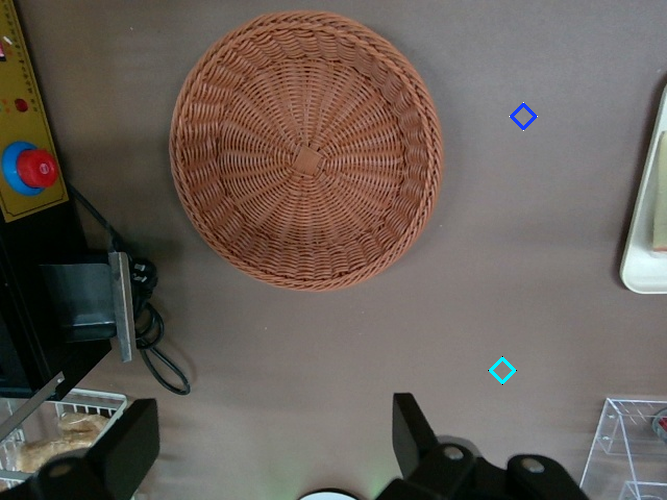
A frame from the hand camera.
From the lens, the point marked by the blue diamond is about 44.3 cm away.
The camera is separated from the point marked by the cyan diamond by 57.1 cm.
